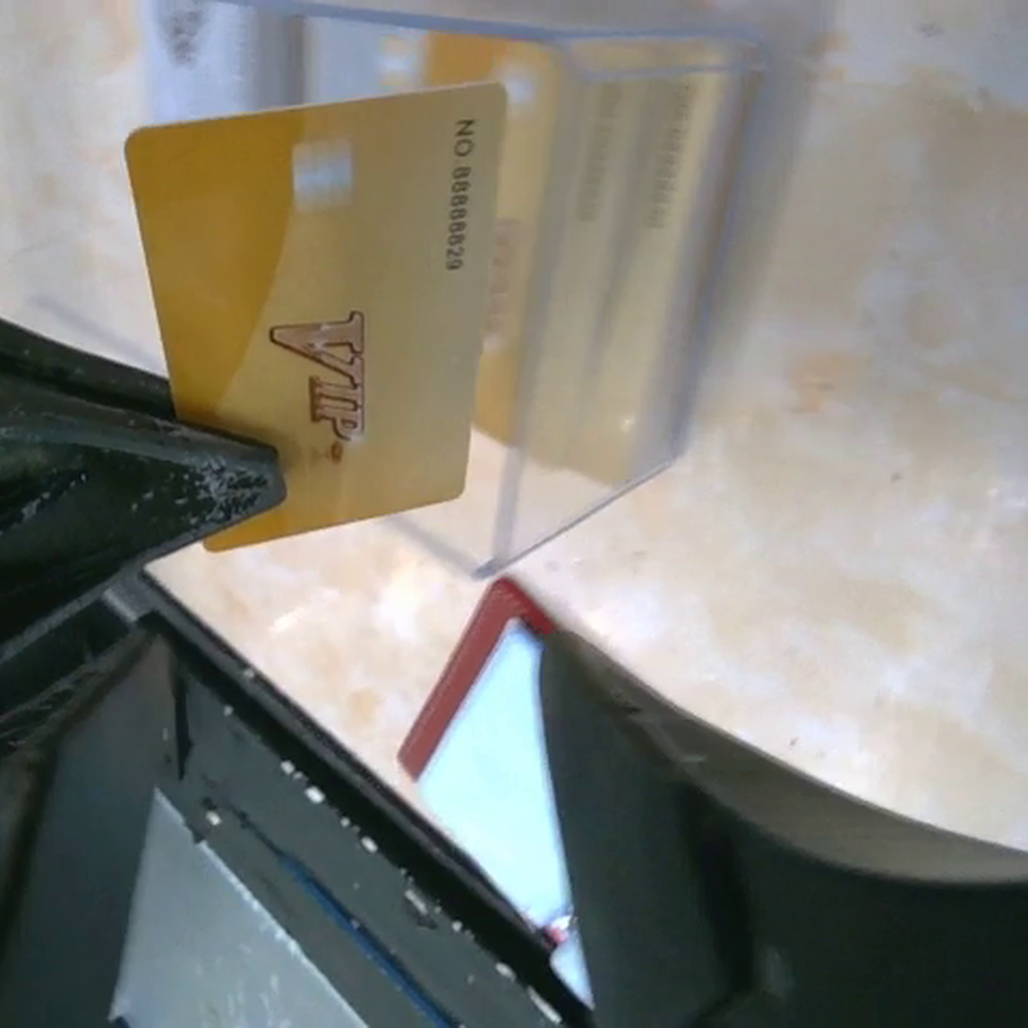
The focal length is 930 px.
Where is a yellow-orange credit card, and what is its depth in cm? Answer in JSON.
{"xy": [318, 208], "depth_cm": 13.8}
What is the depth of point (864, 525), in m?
0.183
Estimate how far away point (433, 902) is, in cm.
35.8
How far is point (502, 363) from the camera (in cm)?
20.6
